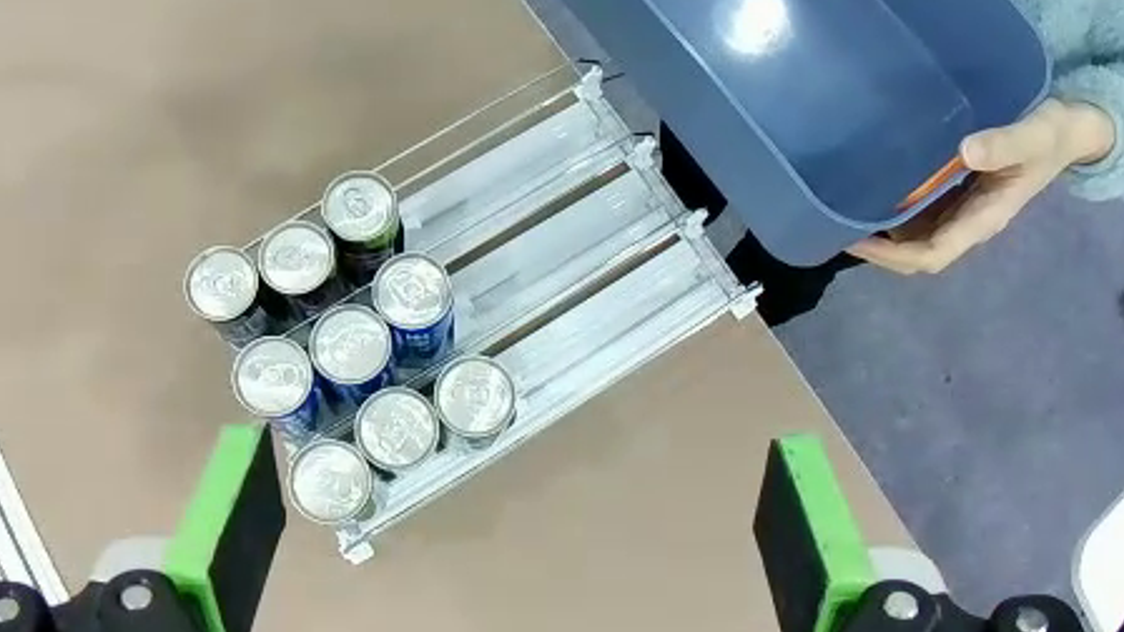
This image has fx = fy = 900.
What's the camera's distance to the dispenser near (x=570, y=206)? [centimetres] About 74.9 centimetres from the camera.
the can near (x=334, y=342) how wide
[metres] Approximately 0.051 metres.
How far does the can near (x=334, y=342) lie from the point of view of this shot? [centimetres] Looks like 55.8 centimetres.
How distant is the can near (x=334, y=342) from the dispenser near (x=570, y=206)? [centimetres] My estimate is 26.4 centimetres.
